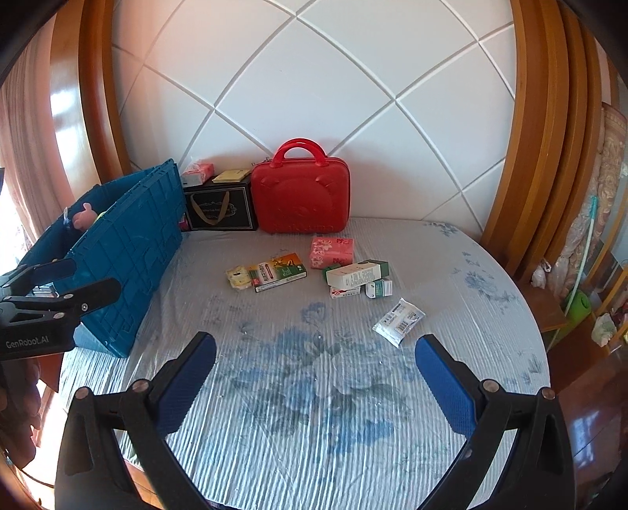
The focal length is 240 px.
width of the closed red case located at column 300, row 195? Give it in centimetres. Around 29.9cm.
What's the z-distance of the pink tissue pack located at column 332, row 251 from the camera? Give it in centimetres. Around 64.9cm.
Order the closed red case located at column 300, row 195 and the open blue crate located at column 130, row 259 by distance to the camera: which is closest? The open blue crate.
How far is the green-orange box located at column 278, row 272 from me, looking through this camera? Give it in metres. Around 0.643m.
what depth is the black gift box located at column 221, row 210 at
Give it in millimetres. Around 777mm.
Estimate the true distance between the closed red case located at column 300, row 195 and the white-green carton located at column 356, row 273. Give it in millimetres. Around 291mm.
